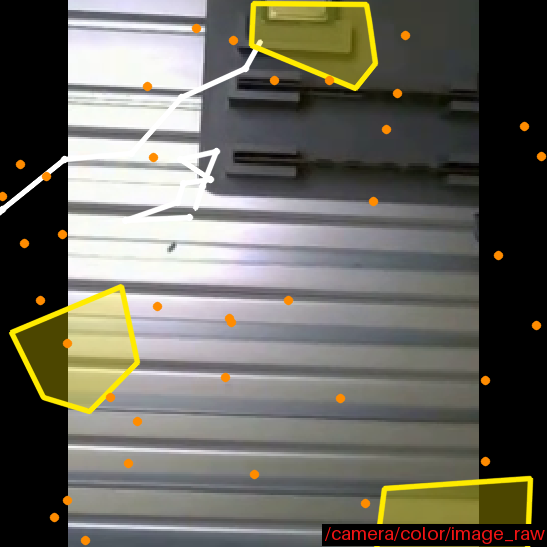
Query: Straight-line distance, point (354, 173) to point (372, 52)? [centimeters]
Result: 6.4 cm
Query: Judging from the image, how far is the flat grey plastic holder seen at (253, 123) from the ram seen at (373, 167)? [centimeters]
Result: 6.6 cm
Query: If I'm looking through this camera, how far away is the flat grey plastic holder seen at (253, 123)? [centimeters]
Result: 31.7 cm
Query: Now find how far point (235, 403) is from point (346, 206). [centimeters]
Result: 11.7 cm
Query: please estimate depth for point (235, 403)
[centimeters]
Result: 33.6 cm
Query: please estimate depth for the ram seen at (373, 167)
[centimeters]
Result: 31.6 cm
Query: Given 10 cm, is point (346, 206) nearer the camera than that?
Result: No
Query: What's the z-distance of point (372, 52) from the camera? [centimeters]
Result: 31.4 cm
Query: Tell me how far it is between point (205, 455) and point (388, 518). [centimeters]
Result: 10.2 cm
